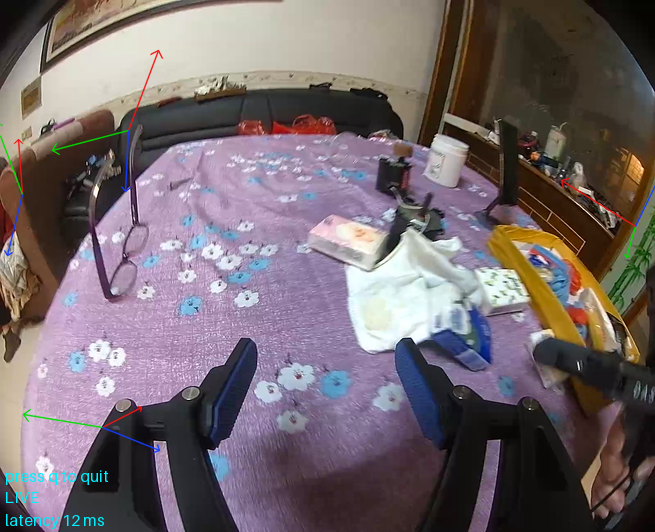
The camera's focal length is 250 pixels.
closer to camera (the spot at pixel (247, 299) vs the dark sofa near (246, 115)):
the spot at pixel (247, 299)
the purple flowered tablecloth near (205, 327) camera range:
19.1 cm
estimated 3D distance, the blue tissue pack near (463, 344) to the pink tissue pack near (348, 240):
15.2 cm
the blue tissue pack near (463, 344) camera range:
16.9 cm
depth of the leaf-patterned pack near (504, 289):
23.6 cm
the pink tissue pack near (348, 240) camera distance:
26.0 cm
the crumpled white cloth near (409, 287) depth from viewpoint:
22.4 cm
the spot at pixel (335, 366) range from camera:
18.4 cm
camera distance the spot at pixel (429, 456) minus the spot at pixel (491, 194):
-36.6 cm
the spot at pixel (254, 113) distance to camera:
116.6 cm
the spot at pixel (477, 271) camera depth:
25.4 cm
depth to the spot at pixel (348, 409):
16.0 cm
